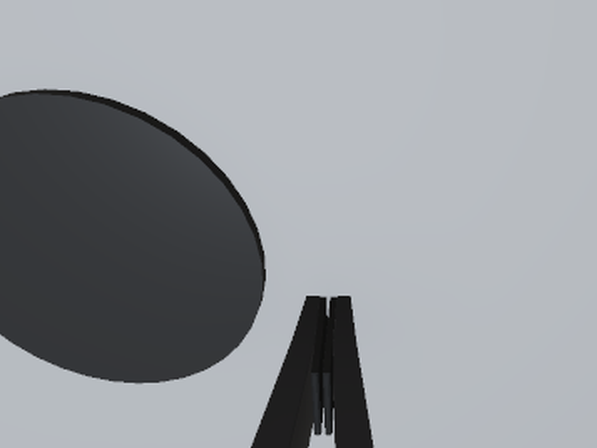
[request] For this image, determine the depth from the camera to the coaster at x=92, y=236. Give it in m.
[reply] 0.153
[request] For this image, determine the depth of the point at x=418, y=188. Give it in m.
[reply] 0.133
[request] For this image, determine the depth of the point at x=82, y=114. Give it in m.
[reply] 0.136
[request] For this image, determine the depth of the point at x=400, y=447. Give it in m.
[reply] 0.182
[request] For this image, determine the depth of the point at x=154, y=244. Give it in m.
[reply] 0.151
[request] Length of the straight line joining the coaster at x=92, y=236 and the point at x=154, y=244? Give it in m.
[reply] 0.017
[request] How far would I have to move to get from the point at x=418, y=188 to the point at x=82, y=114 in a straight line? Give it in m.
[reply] 0.082
